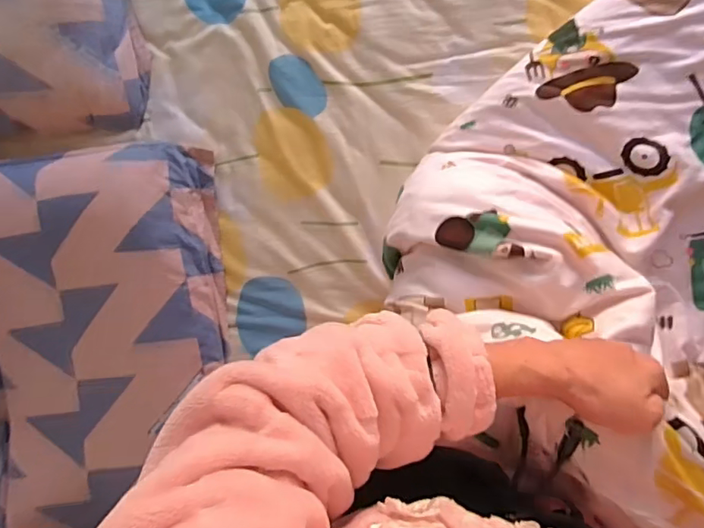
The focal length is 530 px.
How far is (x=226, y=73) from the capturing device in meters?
0.842

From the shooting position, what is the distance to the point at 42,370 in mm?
880

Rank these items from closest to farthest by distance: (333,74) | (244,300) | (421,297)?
(421,297) < (333,74) < (244,300)

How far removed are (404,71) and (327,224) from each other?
273 millimetres

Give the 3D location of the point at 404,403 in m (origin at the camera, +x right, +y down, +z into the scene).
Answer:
(0.033, 0.087, 0.337)

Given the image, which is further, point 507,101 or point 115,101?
point 115,101

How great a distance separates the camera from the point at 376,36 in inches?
31.76

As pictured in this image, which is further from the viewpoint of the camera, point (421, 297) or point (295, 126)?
point (295, 126)

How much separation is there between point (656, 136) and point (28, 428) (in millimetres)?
1068

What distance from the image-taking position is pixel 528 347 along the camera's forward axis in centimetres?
39.8

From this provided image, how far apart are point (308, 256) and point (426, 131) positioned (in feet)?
0.919

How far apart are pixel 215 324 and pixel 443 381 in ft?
1.963

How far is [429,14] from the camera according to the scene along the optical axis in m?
0.792

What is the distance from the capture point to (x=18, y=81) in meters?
0.808

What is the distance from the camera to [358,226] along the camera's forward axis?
33.75 inches

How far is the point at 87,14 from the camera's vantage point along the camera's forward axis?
812 millimetres

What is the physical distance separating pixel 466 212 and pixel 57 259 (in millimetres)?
642

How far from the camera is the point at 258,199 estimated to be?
0.872 metres

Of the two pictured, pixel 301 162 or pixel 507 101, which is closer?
pixel 507 101

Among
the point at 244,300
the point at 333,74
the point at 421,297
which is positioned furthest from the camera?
the point at 244,300

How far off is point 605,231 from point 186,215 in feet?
2.044

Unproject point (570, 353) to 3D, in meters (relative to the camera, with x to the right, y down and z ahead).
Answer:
(0.166, 0.067, 0.401)

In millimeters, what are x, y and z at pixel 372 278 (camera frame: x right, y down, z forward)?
(33, 21, 861)
